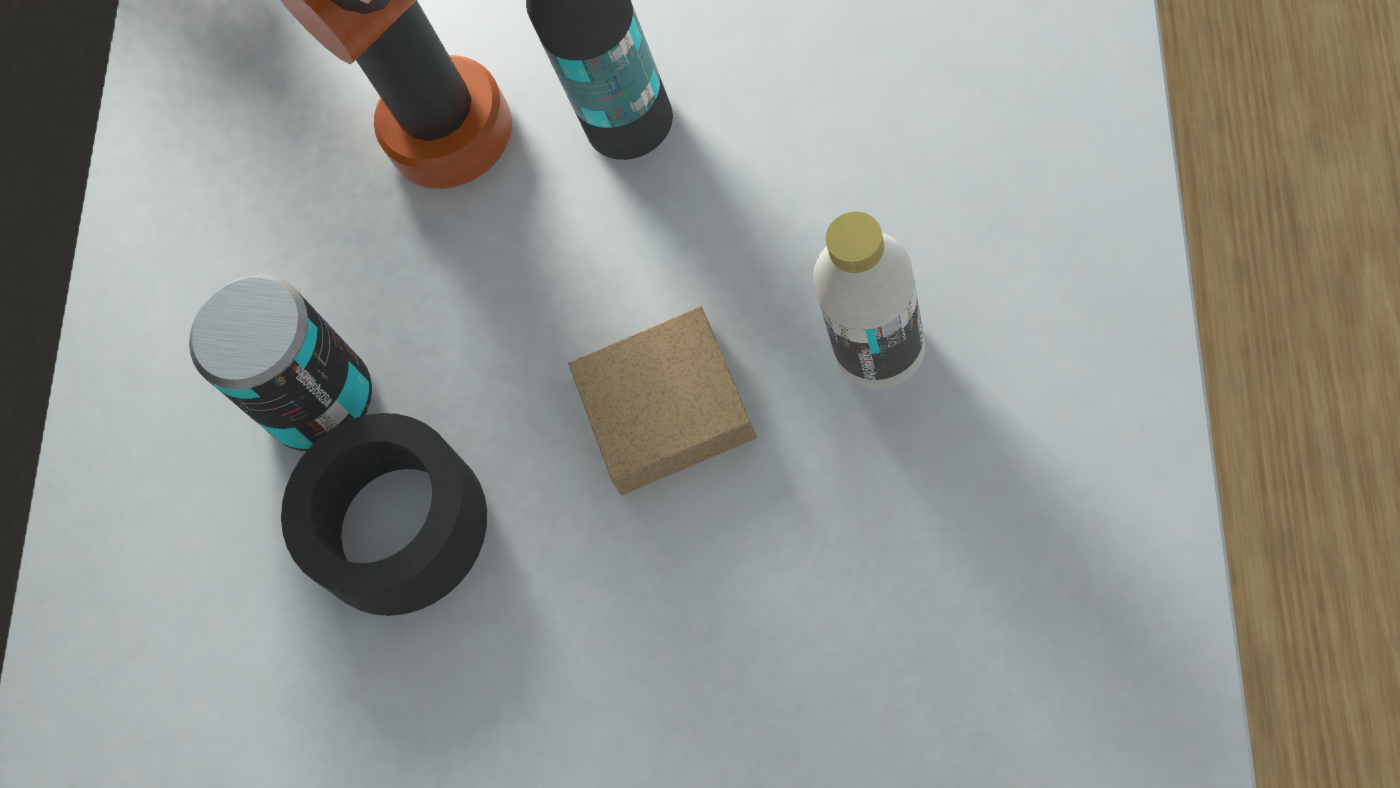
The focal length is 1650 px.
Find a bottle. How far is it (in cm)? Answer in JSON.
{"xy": [869, 303], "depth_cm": 89.7}
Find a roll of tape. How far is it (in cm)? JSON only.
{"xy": [346, 476], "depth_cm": 101.3}
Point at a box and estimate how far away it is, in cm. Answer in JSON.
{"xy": [661, 401], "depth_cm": 99.0}
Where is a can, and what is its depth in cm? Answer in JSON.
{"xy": [278, 360], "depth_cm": 95.4}
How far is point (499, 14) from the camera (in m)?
1.160
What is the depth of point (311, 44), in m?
1.183
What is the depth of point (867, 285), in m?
0.889
